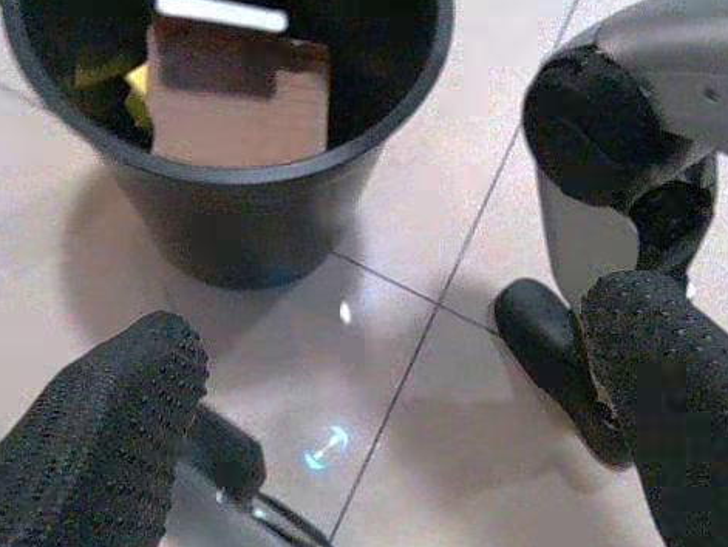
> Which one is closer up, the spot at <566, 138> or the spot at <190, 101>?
the spot at <566, 138>
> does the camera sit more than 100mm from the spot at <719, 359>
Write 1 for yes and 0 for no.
0
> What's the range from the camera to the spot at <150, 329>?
95mm
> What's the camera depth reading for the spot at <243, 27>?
451mm
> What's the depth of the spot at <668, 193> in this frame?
346mm
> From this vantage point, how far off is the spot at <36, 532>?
58mm
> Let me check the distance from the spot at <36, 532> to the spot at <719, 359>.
77mm
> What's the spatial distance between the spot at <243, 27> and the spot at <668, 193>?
303mm
